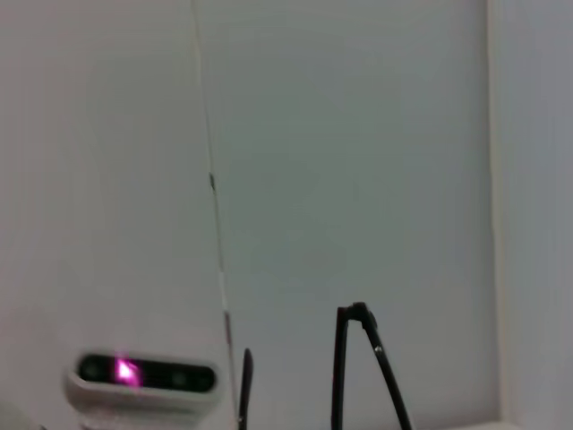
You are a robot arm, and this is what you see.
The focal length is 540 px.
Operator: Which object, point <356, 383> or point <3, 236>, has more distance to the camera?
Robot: Point <356, 383>.
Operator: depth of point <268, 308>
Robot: 28 inches.
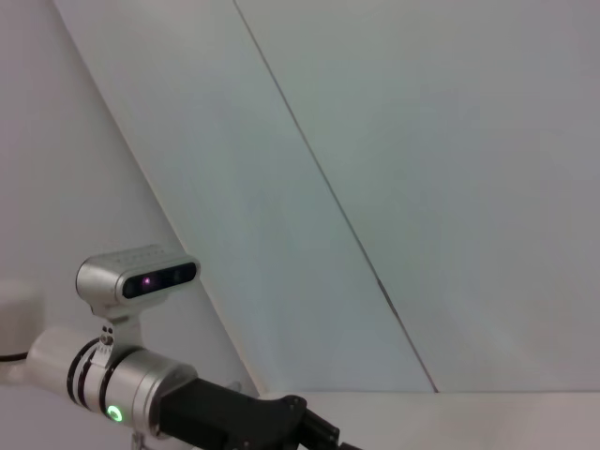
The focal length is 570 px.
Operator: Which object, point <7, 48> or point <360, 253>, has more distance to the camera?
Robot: Point <7, 48>.
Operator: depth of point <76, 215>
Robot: 34 inches.
